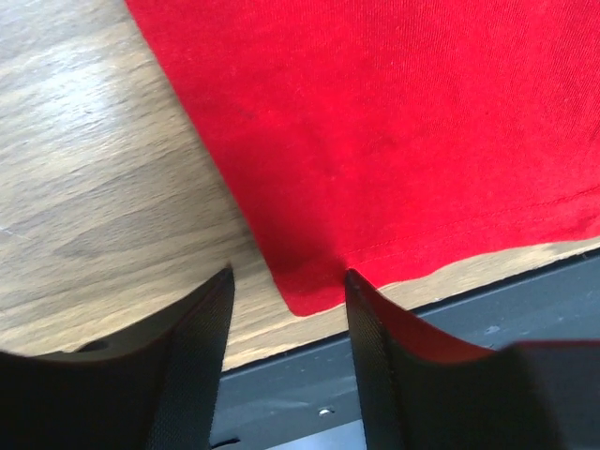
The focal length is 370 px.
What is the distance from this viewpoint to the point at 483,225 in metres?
0.151

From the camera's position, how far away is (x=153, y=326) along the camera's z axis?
0.087 m

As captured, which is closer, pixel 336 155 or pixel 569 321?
pixel 336 155

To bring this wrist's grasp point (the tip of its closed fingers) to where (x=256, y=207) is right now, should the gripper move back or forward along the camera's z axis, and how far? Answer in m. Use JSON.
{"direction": "back", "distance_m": 0.021}

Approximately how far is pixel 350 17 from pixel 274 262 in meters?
0.091

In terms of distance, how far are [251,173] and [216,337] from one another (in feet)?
0.173

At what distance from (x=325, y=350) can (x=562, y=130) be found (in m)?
0.156

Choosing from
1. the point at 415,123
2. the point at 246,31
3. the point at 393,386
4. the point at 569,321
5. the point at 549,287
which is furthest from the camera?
the point at 569,321

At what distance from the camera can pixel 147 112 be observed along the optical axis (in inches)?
3.91

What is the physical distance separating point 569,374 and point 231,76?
0.094 m

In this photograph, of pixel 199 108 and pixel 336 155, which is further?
pixel 336 155

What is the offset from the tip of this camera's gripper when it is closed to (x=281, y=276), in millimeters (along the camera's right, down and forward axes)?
(-2, 1, 6)

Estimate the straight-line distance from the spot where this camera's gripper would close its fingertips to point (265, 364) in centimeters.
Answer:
8.8

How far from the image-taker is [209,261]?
143mm

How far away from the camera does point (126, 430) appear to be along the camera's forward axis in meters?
0.062

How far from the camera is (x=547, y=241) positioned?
161mm

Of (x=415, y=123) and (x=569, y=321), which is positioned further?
(x=569, y=321)

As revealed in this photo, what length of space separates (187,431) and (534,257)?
0.186 m

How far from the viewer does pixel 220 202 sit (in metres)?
0.125

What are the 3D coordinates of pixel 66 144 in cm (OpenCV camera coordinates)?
(-6.5, -2.3, 10.1)

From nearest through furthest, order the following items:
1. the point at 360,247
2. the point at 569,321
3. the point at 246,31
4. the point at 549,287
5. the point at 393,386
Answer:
the point at 393,386, the point at 246,31, the point at 360,247, the point at 549,287, the point at 569,321

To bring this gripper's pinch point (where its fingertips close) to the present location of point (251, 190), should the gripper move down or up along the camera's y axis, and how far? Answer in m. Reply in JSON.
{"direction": "up", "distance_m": 0.032}

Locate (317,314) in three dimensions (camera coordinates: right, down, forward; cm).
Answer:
(0.7, 4.3, 18.5)

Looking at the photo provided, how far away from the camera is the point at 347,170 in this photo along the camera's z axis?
0.125 metres

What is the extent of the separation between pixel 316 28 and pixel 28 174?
90mm

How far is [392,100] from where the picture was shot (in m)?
0.111

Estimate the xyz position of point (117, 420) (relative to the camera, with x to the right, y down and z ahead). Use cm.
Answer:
(-3.0, 3.1, 5.9)
